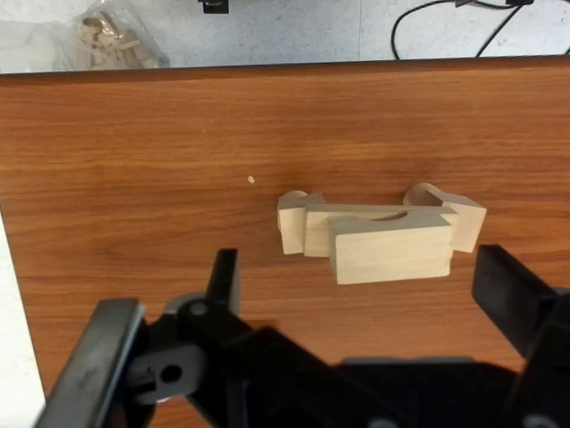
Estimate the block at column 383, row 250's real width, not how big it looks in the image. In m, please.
Roughly 0.038 m
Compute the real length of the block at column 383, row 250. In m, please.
Roughly 0.072 m
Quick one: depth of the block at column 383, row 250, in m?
Roughly 0.260 m
